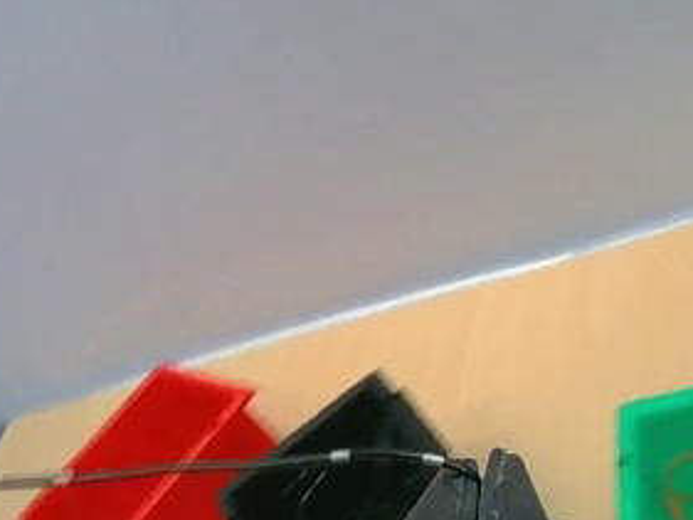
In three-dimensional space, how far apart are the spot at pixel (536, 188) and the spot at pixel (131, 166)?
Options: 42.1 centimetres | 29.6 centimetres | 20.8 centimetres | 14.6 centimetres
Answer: 29.6 centimetres
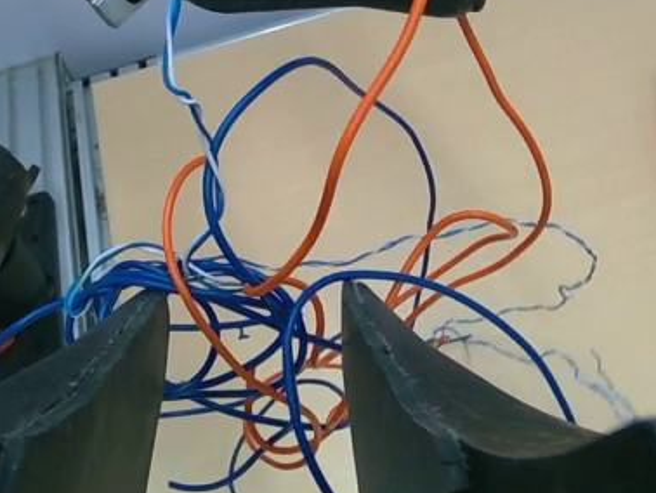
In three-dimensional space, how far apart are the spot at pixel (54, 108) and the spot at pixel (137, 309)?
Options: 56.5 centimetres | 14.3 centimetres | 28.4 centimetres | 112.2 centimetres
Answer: 56.5 centimetres
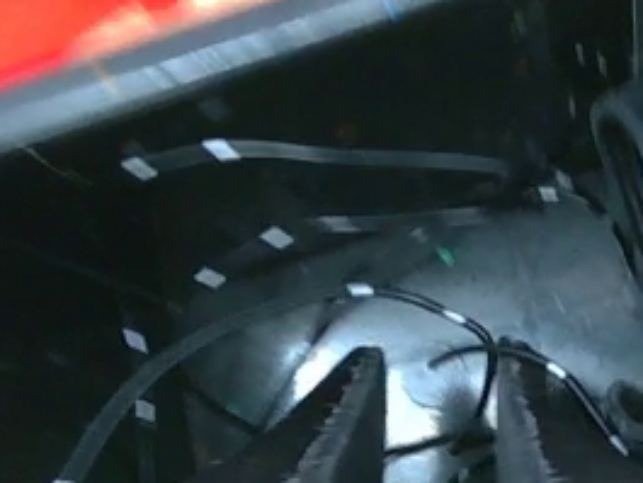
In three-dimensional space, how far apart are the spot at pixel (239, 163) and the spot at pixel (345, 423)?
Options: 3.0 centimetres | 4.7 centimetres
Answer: 4.7 centimetres
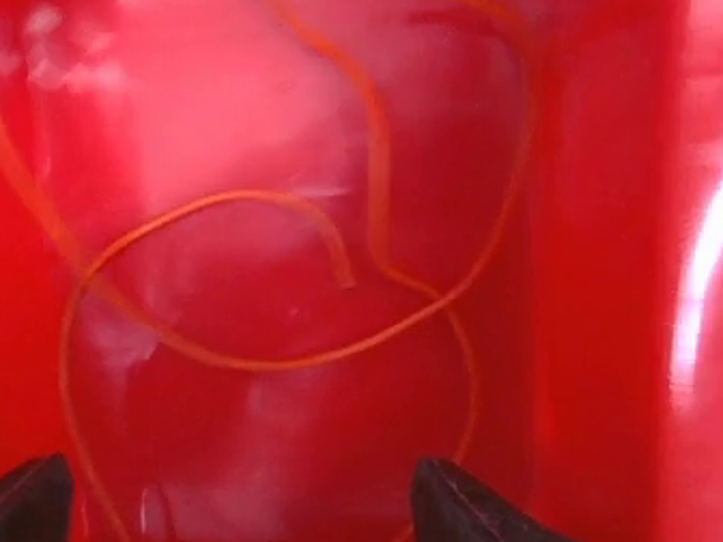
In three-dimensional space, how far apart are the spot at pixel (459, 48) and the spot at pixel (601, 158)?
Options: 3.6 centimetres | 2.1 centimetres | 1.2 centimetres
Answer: 3.6 centimetres
